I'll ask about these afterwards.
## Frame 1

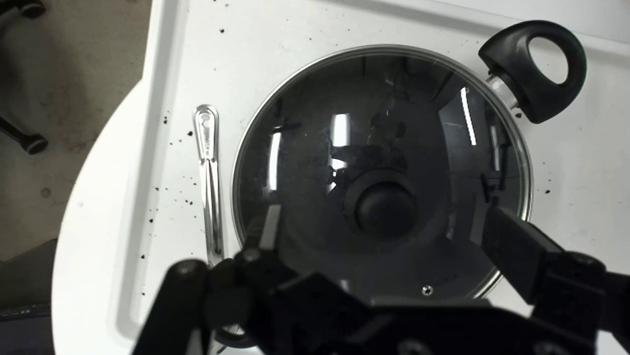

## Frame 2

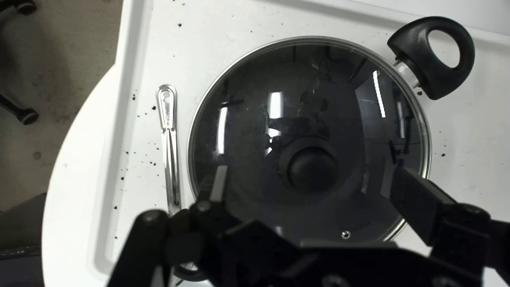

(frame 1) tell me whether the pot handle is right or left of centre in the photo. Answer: right
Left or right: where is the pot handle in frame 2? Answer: right
